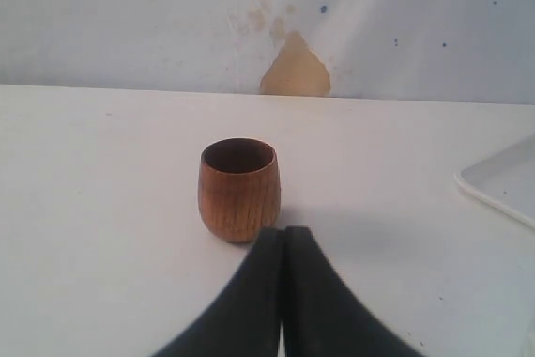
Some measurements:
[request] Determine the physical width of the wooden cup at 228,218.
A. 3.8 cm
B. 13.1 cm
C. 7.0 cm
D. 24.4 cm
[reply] C.
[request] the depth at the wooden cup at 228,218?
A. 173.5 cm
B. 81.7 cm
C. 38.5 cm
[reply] C.
